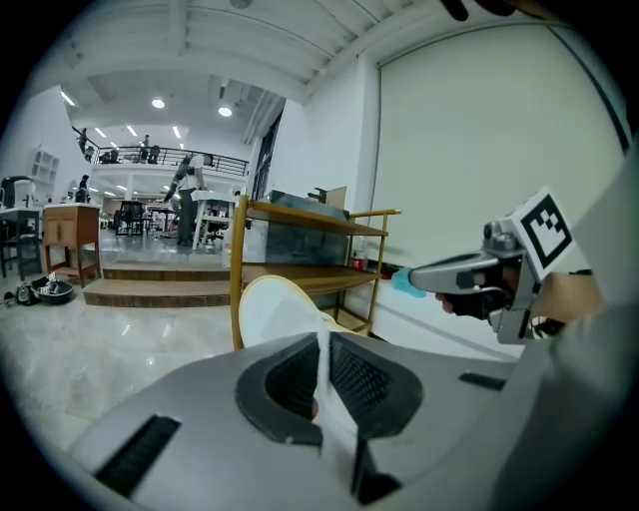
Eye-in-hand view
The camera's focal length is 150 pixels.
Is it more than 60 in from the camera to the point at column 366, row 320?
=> Nope
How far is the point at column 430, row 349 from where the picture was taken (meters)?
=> About 0.548 m from the camera.
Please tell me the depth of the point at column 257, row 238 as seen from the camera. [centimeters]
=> That's 82.2 cm.
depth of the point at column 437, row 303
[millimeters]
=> Depth: 564 mm.
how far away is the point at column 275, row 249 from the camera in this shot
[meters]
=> It's about 0.707 m away.
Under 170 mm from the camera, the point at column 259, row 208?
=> Nope
